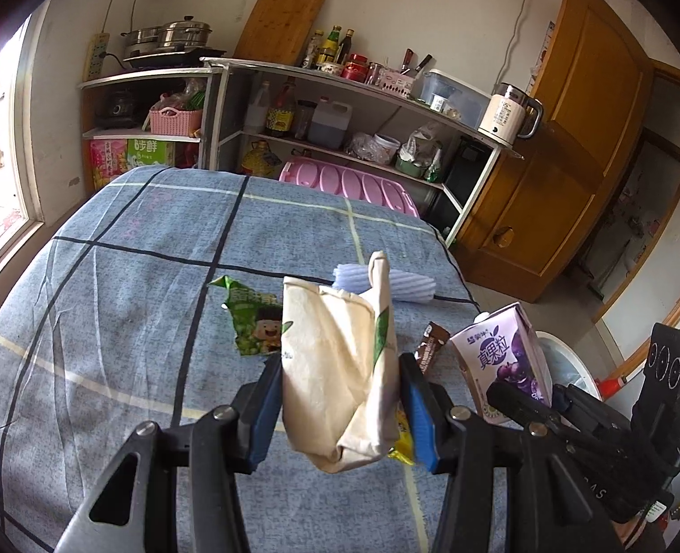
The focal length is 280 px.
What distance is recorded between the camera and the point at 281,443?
158mm

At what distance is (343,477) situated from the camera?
0.490 feet

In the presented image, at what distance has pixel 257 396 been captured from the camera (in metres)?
0.08

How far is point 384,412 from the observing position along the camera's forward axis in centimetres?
8.3

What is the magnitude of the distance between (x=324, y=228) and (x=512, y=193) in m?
1.10

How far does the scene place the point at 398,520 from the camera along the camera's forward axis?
0.13 metres

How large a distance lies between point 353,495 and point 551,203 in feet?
4.81

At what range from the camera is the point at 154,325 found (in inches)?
7.46

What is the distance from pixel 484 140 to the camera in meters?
0.85

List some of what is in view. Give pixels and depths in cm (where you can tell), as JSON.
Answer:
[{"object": "yellow wrapper", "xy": [401, 428]}, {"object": "blue checked cloth", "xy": [121, 302], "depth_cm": 18.8}, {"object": "crumpled cream bag", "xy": [341, 360], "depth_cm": 9.7}, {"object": "green packet", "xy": [254, 321], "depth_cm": 20.7}]

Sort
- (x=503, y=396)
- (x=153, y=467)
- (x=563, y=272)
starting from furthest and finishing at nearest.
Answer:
(x=563, y=272) → (x=503, y=396) → (x=153, y=467)

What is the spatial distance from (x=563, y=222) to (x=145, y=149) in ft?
6.59

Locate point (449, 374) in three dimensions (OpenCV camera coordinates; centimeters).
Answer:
(10.7, 9.4, 24.1)

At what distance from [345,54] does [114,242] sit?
1.19 m

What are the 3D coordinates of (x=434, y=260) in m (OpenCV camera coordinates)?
(0.140, -0.025, 0.394)

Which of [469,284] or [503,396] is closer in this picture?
[503,396]

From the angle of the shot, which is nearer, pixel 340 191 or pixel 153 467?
pixel 153 467

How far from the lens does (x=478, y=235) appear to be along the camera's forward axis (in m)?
1.20
